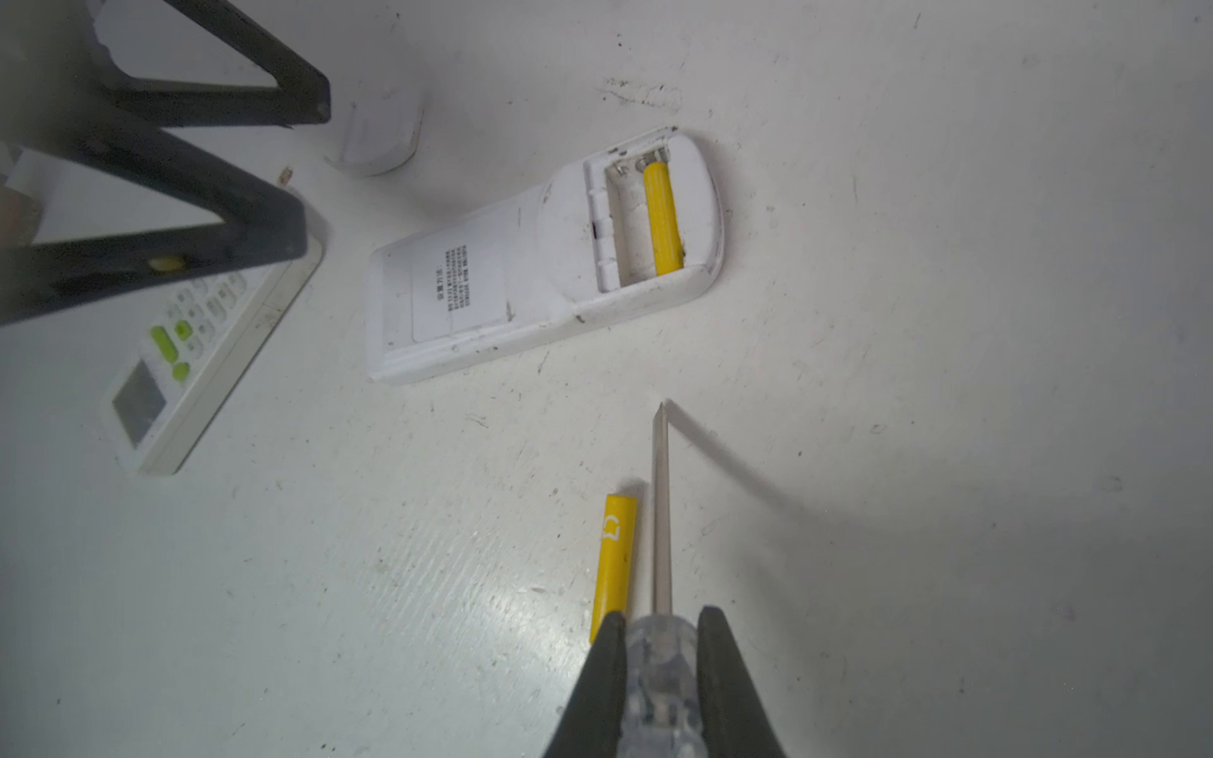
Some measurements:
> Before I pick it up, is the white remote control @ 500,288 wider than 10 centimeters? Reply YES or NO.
NO
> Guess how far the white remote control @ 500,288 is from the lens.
15.9 centimeters
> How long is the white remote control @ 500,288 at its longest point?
14.8 centimeters
